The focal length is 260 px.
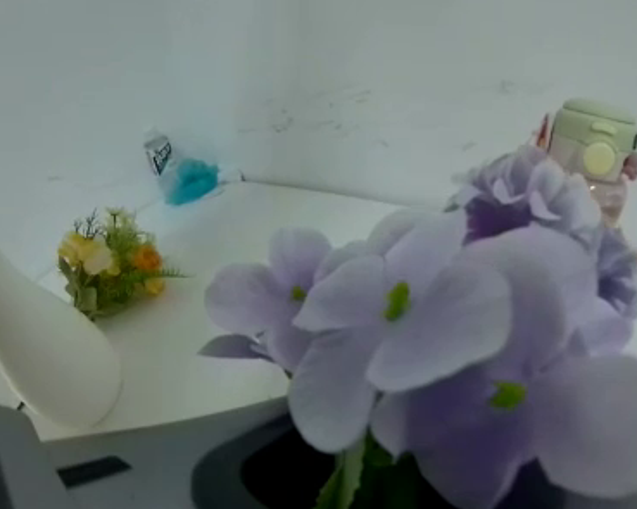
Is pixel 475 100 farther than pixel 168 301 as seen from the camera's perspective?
No

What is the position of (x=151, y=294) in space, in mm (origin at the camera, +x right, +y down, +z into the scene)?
(-227, 51, 336)

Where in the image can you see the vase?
(30, 328)

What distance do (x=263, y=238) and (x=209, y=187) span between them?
339mm

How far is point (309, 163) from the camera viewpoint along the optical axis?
19.62 inches

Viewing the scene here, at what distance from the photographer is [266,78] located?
1.486ft

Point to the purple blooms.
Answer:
(470, 328)

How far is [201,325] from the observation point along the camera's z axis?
280 mm

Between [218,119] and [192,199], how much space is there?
20.3 cm

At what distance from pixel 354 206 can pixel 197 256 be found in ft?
0.851

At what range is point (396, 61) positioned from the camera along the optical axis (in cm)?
29.3

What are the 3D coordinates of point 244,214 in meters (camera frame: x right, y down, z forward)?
(-0.138, -0.073, 0.489)

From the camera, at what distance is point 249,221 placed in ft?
1.509

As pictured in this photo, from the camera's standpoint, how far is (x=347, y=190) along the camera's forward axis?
473 millimetres

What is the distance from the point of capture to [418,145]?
0.339 metres

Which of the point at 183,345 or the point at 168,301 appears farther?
the point at 168,301

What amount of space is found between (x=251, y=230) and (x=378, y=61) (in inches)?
12.50

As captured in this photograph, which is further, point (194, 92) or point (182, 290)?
point (194, 92)

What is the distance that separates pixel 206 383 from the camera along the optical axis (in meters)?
0.219
